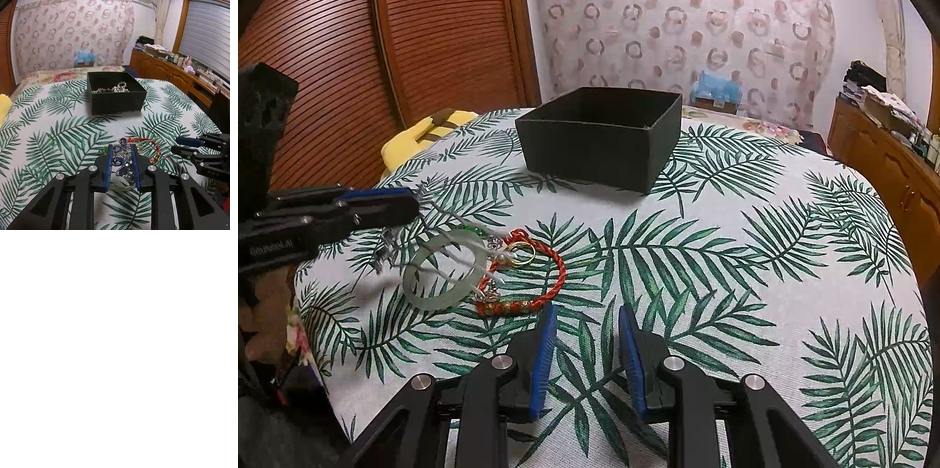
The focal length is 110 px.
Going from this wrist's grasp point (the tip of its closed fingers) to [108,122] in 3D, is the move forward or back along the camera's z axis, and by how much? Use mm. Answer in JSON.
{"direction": "forward", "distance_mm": 106}

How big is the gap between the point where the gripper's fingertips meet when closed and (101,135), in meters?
0.09

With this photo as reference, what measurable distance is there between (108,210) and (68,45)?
2.17 meters

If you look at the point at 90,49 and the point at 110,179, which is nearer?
the point at 110,179

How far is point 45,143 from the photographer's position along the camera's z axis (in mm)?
172

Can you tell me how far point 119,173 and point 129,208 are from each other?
0.211 feet

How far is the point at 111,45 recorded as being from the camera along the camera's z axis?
1.82 metres

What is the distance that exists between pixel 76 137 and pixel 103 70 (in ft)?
4.07

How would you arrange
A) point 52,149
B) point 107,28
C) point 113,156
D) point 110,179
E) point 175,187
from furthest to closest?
point 107,28 > point 52,149 > point 110,179 > point 113,156 > point 175,187

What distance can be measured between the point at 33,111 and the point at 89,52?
6.528 feet

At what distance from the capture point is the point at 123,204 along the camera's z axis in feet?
0.37

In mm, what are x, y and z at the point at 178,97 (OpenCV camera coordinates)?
(254, -76, 385)

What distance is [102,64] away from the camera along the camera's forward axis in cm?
202.2

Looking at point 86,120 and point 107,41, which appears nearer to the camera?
point 86,120

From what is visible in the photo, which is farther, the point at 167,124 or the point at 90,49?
the point at 90,49

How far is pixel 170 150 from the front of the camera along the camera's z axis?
194mm

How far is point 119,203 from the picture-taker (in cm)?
11.3

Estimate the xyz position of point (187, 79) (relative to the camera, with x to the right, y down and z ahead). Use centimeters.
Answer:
(89.9, -46.6, 109.3)

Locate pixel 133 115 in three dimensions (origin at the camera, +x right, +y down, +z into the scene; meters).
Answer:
(0.044, 0.002, 0.259)

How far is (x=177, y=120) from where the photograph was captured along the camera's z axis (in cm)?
27.1

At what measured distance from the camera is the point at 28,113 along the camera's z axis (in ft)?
0.72

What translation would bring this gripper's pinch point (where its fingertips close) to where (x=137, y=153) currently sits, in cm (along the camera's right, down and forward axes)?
(1.3, -0.5, -3.1)

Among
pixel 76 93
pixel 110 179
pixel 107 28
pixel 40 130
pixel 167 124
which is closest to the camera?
pixel 110 179

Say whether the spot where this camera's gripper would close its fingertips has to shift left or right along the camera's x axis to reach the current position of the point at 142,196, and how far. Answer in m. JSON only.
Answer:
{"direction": "right", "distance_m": 0.030}

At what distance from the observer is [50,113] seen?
231mm

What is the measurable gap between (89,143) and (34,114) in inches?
6.71

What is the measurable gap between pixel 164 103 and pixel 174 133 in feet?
0.41
